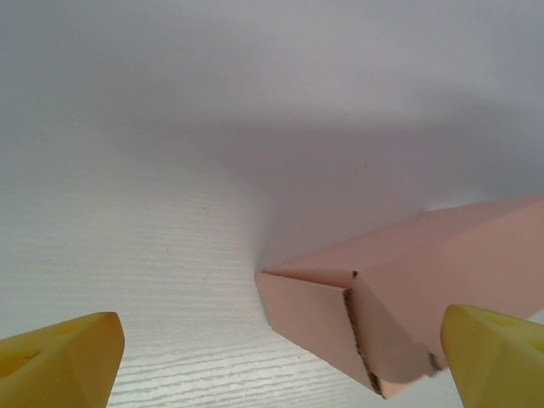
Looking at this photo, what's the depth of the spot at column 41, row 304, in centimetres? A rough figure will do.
17 centimetres.
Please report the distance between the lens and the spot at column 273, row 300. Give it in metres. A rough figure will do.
0.19 metres.
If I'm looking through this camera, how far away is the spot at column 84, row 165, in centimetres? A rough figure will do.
18 centimetres.
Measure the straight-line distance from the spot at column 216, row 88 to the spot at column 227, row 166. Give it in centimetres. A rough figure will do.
5 centimetres.
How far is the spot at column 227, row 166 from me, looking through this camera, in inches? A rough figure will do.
8 inches.
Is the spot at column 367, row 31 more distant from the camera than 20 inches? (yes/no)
No.
